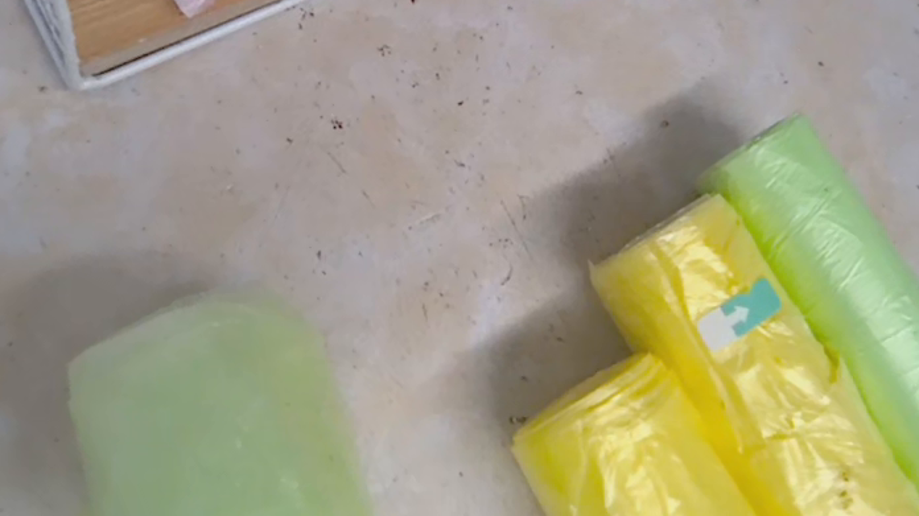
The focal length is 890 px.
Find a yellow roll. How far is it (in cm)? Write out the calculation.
Pixel: (691, 294)
Opposite edges: (744, 489), (865, 408)
Span in the image = √((865 - 744)² + (489 - 408)²) = 146 px
Real span ≈ 4.4 cm
Distance from the camera = focal length × real span / span in the image = 890 × 4.4 / 146 = 26.8 cm
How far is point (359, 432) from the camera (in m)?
0.267
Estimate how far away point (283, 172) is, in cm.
29.0
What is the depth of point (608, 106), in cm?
32.8
